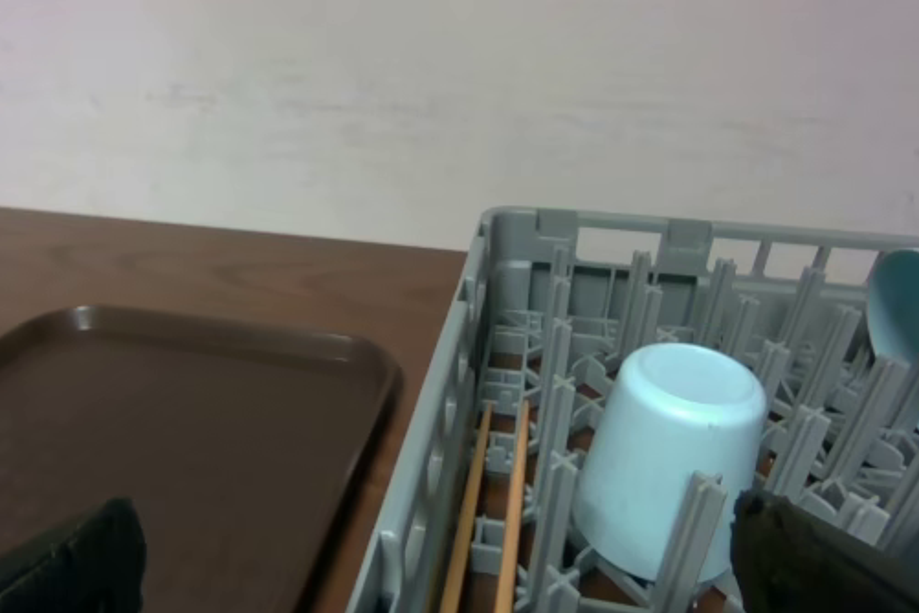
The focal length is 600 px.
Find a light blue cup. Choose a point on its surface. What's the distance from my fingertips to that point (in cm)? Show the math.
Where the fingertips would meet: at (422, 546), depth ≈ 9.5 cm
Light blue cup: at (679, 428), depth ≈ 22.7 cm
Ahead = object depth − fingertip depth = 22.7 − 9.5 = 13.2 cm
Right of the fingertips ≈ 9.8 cm
Down from the fingertips ≈ 0.4 cm
Distance = √(ahead² + right² + down²) = √(13.2² + 9.8² + 0.4²) = 16.4 cm
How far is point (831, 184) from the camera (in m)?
0.52
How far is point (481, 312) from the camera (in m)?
0.39
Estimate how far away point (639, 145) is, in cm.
54.1
